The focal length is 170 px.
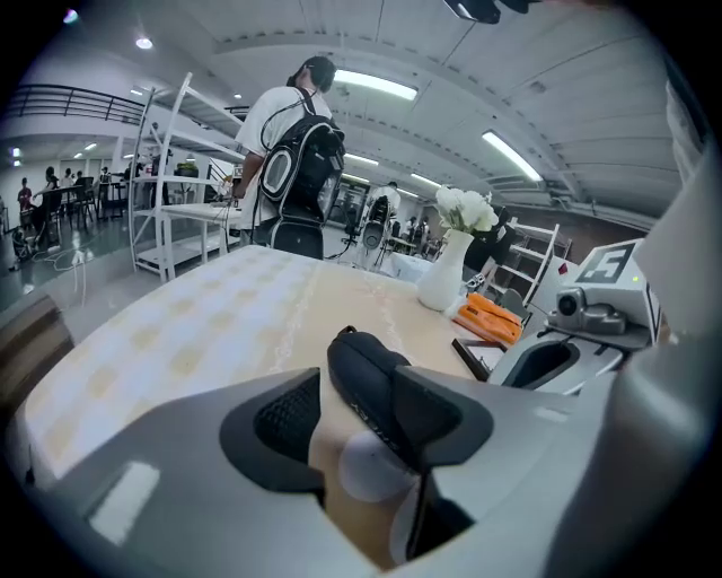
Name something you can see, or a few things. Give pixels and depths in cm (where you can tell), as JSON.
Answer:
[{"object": "case", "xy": [363, 368], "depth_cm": 11.0}, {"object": "backpack", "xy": [299, 159]}, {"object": "white disc", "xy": [372, 467]}]

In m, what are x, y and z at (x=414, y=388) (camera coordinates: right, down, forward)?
(0.026, 0.047, 0.067)

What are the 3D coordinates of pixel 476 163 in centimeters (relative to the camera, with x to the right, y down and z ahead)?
(246.9, -248.8, 260.5)

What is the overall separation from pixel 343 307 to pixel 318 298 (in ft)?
0.164

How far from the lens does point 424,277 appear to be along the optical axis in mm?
431

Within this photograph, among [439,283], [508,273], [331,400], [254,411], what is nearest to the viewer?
[254,411]

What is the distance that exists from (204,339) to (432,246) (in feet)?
13.641

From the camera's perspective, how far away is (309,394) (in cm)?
7.9

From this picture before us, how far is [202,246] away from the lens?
4.965ft

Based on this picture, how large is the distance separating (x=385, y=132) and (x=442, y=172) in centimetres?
181.4

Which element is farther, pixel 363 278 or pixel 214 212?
pixel 214 212

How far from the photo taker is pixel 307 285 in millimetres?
350

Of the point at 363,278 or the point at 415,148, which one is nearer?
the point at 363,278

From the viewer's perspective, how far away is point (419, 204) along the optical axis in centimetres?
440.3

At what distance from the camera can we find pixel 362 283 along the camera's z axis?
0.442 meters

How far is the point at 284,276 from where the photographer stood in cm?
35.9

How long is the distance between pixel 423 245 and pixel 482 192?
7.009 ft

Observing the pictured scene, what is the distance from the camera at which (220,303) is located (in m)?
0.217
